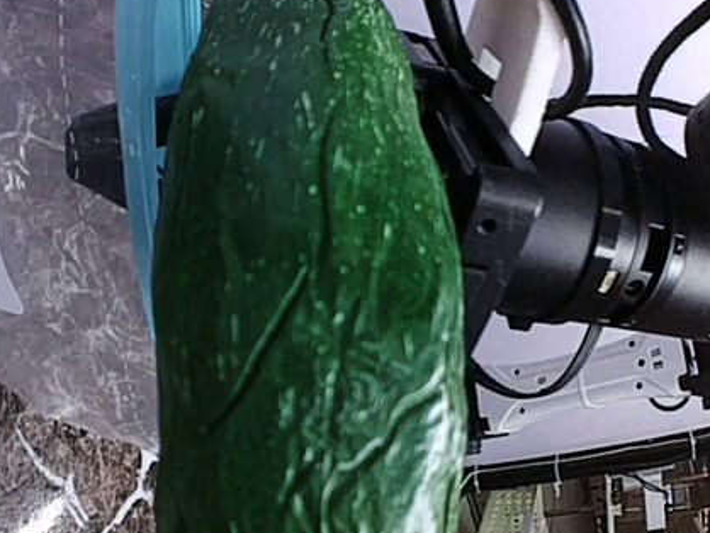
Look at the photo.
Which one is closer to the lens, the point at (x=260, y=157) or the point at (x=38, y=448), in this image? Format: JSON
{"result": "point at (x=260, y=157)"}
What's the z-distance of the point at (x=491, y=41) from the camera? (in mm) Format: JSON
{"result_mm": 126}
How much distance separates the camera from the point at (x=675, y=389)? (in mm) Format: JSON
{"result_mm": 405}
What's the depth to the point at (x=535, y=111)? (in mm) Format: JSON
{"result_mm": 116}
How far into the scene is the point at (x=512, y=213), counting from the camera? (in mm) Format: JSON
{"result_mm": 103}
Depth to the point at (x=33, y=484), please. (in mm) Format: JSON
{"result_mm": 260}
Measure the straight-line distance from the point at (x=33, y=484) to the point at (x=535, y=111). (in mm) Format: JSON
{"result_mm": 292}
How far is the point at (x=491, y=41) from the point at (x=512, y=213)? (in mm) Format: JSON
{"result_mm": 48}
